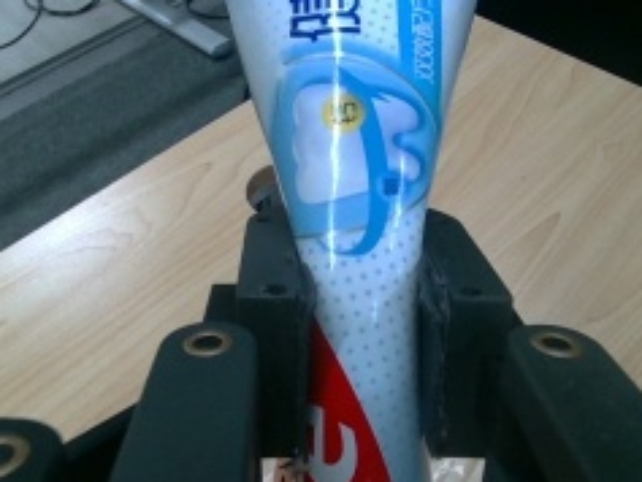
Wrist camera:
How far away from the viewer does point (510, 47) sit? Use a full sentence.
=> The distance from the camera to point (510, 47) is 18.1 inches.
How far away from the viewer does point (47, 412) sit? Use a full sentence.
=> The distance from the camera to point (47, 412) is 10.8 inches.
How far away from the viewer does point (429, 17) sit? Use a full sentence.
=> The distance from the camera to point (429, 17) is 3.6 inches.
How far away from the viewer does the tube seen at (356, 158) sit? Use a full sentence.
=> The distance from the camera to the tube seen at (356, 158) is 3.5 inches.
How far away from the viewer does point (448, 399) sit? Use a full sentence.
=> The distance from the camera to point (448, 399) is 3.2 inches.
